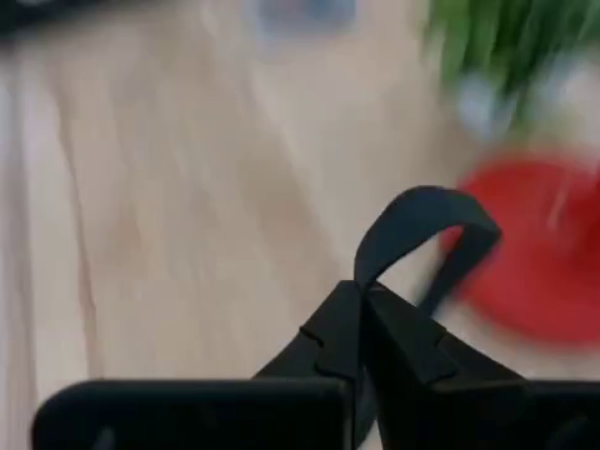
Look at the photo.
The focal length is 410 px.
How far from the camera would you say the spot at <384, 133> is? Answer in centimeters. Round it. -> 35 centimeters
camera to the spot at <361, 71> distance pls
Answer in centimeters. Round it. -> 40 centimeters
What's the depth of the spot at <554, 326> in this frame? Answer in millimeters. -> 232 millimeters
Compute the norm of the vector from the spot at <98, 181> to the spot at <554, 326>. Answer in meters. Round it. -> 0.38 meters
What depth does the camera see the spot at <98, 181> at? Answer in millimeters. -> 379 millimeters
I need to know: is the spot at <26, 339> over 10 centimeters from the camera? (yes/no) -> yes
